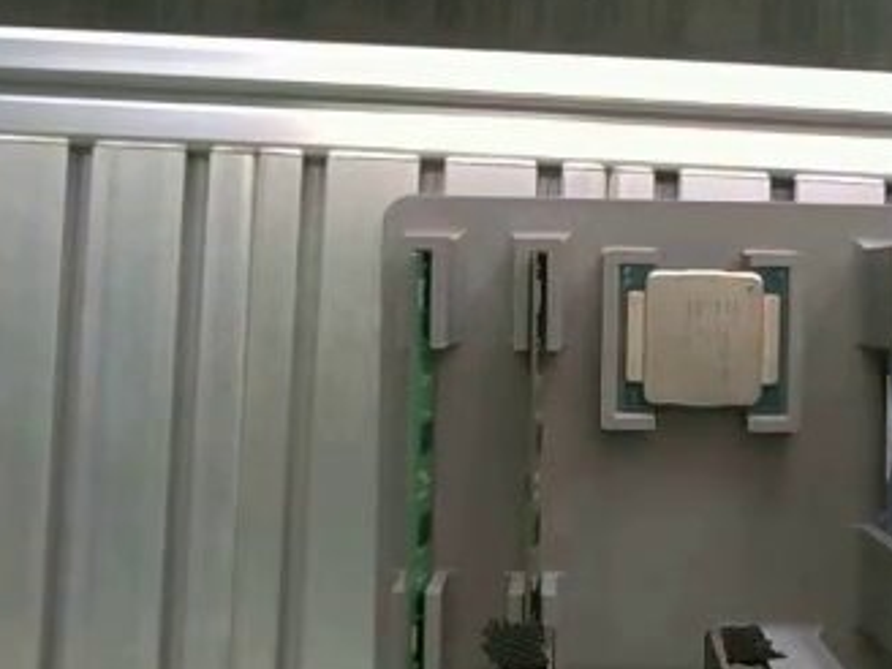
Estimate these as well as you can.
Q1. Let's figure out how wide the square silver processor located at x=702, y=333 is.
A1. About 44 mm

